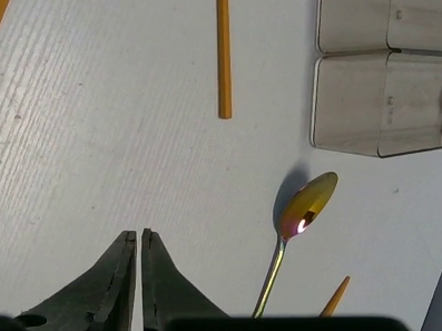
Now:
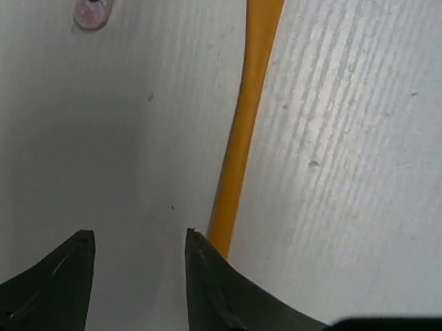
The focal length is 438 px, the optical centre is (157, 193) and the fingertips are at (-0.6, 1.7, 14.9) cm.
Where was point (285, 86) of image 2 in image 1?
[3, 60]
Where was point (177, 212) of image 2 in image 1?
out of view
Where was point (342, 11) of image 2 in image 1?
[43, 22]
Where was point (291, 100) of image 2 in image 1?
[6, 71]
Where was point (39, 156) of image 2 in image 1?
out of view
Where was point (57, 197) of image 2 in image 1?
out of view
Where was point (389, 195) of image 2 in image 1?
[62, 145]
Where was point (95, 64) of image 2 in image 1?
out of view
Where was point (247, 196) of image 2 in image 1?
out of view
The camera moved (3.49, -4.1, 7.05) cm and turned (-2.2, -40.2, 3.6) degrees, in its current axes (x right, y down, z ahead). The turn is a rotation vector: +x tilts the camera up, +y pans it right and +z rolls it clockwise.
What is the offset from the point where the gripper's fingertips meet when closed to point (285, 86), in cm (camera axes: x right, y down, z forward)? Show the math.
In image 1: (3, 60)
Lens distortion: small
Corrected for the turn = (3, 60) rotated by (2.2, 40.2, -3.6) degrees = (314, 40)
Disparity in y = 40 - 86 = -46 px
Pixels from centre = 40 - 193 = -153 px
Depth = (focal length · move down - pixels from centre · move ahead) / disparity = (438 · (-4.1) - (-153) · 7.05) / (-46) = (-1795.8 - (-1078.65)) / (-46) = -717.15 / (-46) = 15.6 cm
Right of the camera = (x - centre x) · depth / focal length = (285 - 157) · 15.6 / 438 = 4.6 cm
Down from the camera = (y - centre y) · depth / focal length = (86 - 193) · 15.6 / 438 = -3.8 cm
From the fingertips = (right, down, depth) - fingertips = (4.6, -3.8, 15.6) - (-0.6, 1.7, 14.9) = (5.2, -5.5, 0.7) cm
Between the fingers? no
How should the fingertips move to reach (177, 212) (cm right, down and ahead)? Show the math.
In image 1: out of view, so can't triangulate
Depth ≈ 17.2 cm
Right of the camera = (x - centre x) · depth / focal length = (177 - 157) · 17.2 / 438 = 0.8 cm
Down from the camera = (y - centre y) · depth / focal length = (212 - 193) · 17.2 / 438 = 0.7 cm
From the fingertips = (right, down, depth) - fingertips = (0.8, 0.7, 17.2) - (-0.6, 1.7, 14.9) = (1.4, -1.0, 2.3) cm
Between the fingers? no
